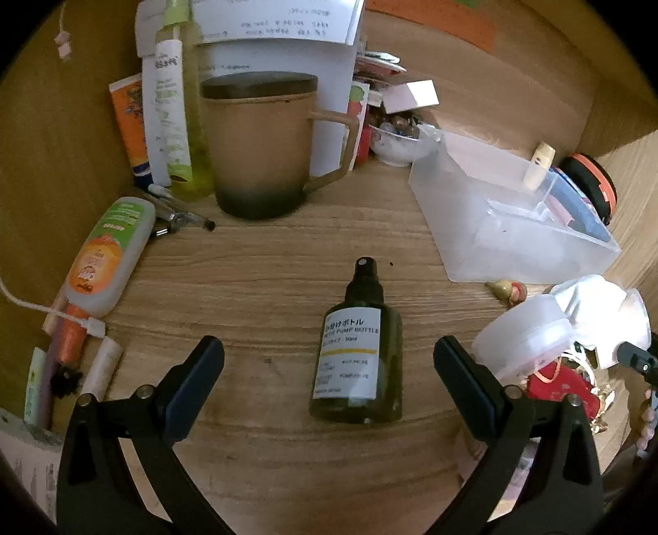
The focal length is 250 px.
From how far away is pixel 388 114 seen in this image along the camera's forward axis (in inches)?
10.13

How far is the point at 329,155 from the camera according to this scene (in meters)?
0.247

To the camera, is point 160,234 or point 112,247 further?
point 160,234

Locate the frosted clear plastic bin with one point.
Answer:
(510, 214)

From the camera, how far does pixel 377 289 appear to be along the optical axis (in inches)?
5.20

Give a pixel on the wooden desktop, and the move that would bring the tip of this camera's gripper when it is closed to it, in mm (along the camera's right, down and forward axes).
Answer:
(255, 284), offset (-48, -22, 33)

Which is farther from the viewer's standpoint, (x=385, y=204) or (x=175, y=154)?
(x=385, y=204)

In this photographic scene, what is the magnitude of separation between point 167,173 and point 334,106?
0.578 ft

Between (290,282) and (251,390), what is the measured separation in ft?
0.249

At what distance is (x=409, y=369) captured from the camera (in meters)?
0.135

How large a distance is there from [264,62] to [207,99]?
0.084 meters

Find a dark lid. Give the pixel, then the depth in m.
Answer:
[260,85], 0.122 m

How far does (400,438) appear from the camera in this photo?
0.107 m

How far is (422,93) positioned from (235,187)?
24.2 cm

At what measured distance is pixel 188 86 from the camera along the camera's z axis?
14.2 centimetres

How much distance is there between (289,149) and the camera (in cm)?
16.5

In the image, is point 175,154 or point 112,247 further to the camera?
point 175,154

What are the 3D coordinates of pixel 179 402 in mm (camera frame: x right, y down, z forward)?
(-47, 43, 61)

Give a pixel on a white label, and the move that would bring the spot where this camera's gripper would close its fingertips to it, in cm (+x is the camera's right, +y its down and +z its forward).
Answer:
(358, 350), offset (1.2, -0.1, -3.2)

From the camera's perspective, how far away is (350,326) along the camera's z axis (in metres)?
0.106

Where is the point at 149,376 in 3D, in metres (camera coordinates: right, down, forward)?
(-0.104, 0.064, 0.110)
